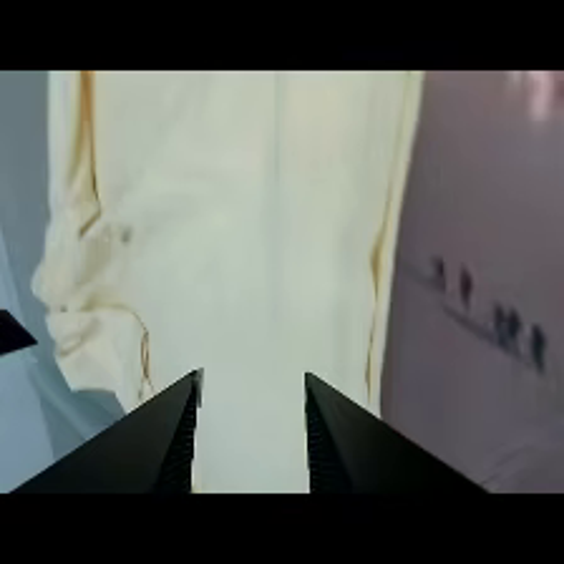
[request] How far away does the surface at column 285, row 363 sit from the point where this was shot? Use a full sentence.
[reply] Relative to the camera, the surface at column 285, row 363 sits at a depth of 38.8 cm.
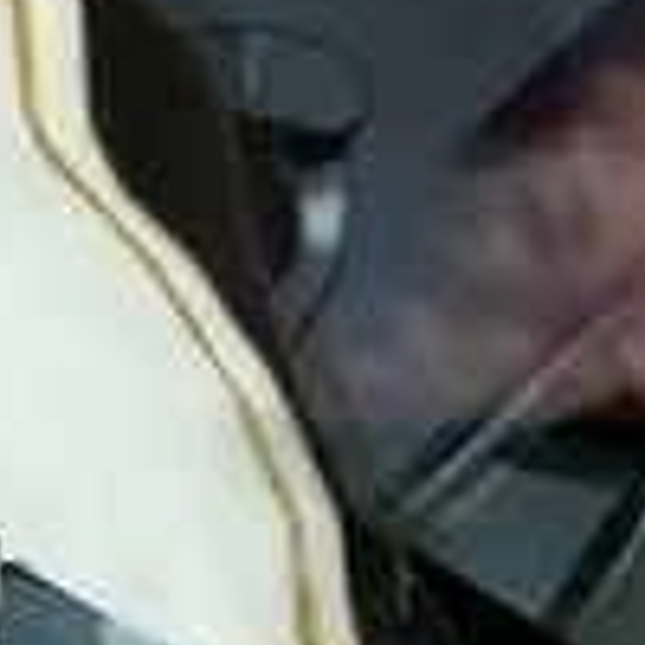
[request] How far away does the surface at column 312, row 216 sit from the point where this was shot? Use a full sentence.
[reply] Relative to the camera, the surface at column 312, row 216 sits at a depth of 21.6 cm.
